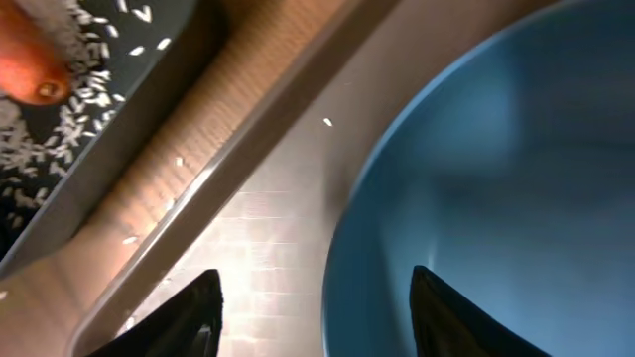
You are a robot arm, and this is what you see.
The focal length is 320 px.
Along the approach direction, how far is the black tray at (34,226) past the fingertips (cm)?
4.0 cm
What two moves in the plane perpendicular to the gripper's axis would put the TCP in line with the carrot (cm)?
left by 12.2 cm, up by 5.5 cm
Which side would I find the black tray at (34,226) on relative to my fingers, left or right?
left
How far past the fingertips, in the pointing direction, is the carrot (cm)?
7.1 cm
